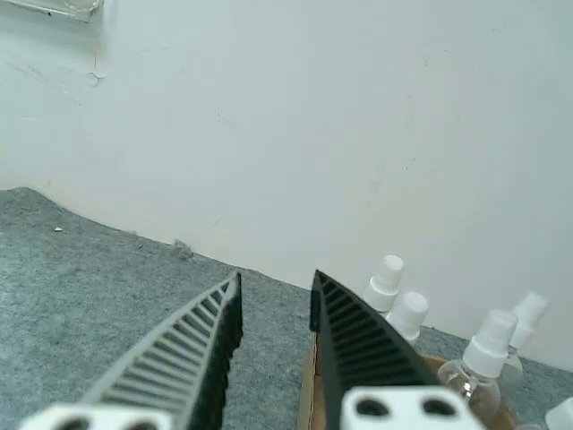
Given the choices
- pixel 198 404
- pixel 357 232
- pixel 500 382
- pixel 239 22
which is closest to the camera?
pixel 198 404

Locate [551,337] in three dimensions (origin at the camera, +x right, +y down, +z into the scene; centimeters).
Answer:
(32.4, 14.7, 49.3)

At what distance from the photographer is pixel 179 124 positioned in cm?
49.5

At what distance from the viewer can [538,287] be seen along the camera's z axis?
47.7 cm

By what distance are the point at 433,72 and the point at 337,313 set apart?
15.33 inches

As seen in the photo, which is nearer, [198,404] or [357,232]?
[198,404]

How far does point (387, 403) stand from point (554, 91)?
45.2cm

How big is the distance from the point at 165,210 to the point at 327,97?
0.255m

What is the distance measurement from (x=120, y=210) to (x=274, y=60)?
0.286 m

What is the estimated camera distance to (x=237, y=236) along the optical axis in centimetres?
52.8

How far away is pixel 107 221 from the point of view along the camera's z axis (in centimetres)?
55.7

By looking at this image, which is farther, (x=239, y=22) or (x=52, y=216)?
(x=52, y=216)

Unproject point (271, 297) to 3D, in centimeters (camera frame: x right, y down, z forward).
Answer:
(-1.6, 9.8, 48.8)

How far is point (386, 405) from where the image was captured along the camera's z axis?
0.073m

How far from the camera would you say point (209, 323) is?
10.4cm

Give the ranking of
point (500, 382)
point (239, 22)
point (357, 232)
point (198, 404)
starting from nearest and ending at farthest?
point (198, 404) → point (500, 382) → point (239, 22) → point (357, 232)

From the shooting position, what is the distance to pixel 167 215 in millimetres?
537

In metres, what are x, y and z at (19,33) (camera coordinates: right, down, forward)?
(-0.328, -0.226, 0.495)

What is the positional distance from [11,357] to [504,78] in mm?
517

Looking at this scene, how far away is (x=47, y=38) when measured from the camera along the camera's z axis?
1.608ft

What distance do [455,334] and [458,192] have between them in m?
0.186

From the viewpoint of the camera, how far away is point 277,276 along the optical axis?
53.5 centimetres
